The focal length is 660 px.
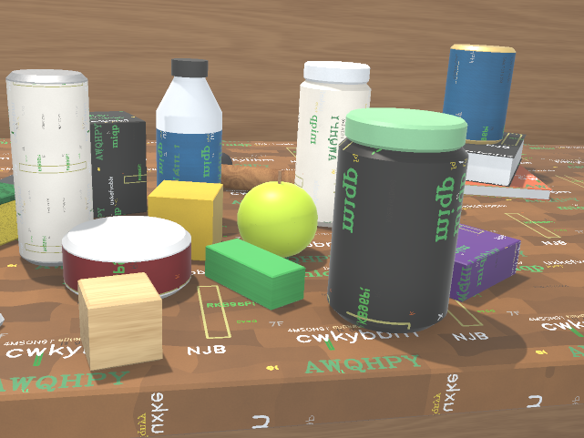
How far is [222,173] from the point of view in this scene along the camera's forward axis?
0.683 m

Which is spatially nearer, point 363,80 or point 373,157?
point 373,157

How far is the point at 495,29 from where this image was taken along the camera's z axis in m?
1.009

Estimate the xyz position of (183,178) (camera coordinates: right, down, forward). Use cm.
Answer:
(-9.0, -3.3, 54.5)

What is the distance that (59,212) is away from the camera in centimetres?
45.4

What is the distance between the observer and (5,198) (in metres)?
0.496

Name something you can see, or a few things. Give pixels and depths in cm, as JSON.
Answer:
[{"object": "block", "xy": [190, 210], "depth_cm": 48.3}, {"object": "cube", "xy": [119, 320], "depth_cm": 33.4}, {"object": "bottle", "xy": [189, 127], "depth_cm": 53.2}, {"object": "jar", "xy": [326, 127], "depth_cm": 55.9}]

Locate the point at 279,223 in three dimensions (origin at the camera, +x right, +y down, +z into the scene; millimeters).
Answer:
(-9, 3, 477)

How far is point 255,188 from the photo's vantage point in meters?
0.498

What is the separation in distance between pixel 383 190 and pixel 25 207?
25.1 cm

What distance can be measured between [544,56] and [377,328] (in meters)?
0.799

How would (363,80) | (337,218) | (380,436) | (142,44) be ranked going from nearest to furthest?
(337,218) < (363,80) < (142,44) < (380,436)

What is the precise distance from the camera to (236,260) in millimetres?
435

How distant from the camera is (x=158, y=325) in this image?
34.4 cm

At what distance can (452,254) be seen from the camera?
39.5 cm

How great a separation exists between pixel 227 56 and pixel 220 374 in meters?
0.676

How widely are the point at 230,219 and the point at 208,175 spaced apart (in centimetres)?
6.1
